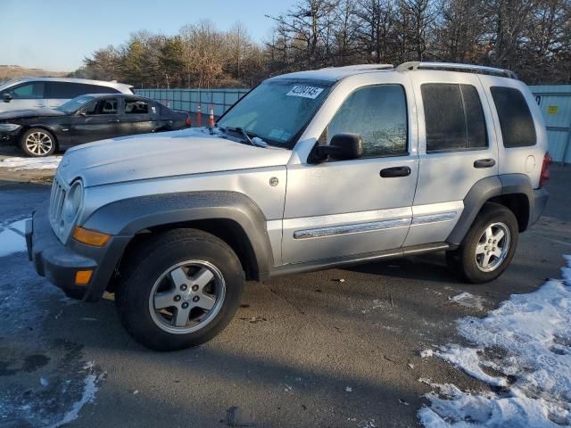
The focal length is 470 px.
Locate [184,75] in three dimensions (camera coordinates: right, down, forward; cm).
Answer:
(-1145, -1568, 5288)

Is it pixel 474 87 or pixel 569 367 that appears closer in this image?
pixel 569 367

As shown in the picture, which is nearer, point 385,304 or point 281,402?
point 281,402

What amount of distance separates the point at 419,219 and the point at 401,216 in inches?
7.8

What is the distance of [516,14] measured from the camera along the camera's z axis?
19.7 m

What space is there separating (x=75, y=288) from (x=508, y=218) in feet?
12.3

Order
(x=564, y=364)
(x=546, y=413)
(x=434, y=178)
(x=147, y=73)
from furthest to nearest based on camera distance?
(x=147, y=73), (x=434, y=178), (x=564, y=364), (x=546, y=413)

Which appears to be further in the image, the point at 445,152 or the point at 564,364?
the point at 445,152

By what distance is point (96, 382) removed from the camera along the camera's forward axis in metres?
2.81

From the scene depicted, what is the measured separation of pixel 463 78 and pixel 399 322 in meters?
2.20

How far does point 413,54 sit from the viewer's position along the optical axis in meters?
22.7

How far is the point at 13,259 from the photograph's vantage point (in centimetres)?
453

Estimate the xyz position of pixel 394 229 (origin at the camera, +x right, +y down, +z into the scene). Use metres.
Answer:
(0.88, 0.13, 3.78)

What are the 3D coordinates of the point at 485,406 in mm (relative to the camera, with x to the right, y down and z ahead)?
(1162, 1116, 2715)

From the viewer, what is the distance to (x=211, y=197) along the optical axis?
300 centimetres

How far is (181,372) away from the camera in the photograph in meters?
2.95

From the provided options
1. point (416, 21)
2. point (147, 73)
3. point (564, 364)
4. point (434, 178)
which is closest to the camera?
point (564, 364)

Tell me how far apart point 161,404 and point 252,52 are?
54.4 m

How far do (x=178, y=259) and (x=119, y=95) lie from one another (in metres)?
9.20

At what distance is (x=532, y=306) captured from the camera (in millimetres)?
4051

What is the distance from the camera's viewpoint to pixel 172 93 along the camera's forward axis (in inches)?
1387

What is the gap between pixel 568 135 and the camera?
40.2 ft

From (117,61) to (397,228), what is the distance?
228ft
